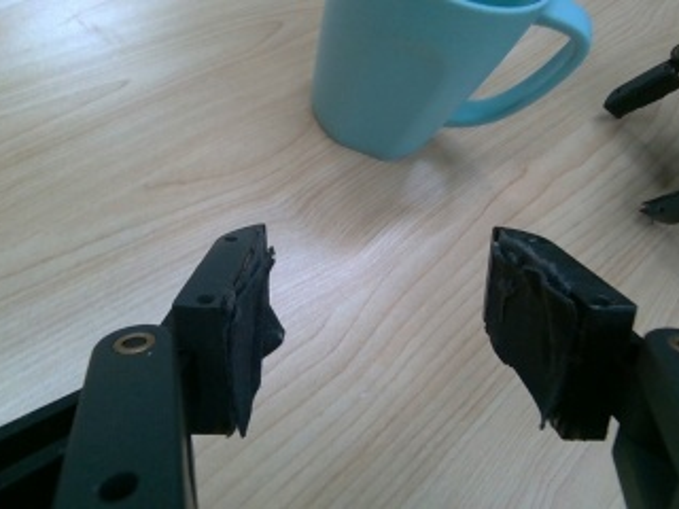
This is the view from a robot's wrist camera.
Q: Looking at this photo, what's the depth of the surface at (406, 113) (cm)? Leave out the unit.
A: 21.3
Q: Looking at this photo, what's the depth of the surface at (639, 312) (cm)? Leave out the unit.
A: 25.1
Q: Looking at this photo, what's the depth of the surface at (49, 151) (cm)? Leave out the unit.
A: 20.0
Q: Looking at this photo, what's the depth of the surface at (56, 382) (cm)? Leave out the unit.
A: 16.4
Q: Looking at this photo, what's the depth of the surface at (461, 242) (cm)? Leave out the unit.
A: 23.9
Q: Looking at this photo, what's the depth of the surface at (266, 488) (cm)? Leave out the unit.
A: 16.8
